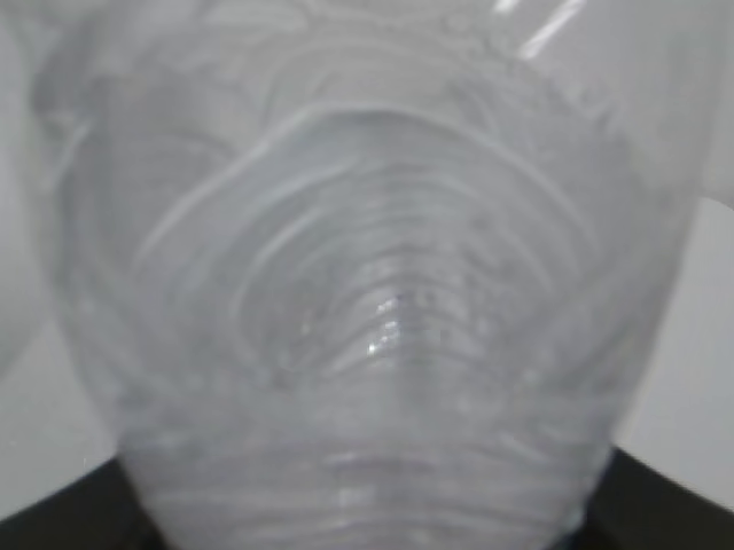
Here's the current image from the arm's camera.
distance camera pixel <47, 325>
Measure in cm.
29.8 cm
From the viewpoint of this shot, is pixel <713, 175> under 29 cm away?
no
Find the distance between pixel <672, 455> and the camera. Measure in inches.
12.1 in
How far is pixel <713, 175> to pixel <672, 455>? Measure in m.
0.256 m
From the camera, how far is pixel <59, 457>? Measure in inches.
10.0 in
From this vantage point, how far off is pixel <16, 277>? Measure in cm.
31.5 cm
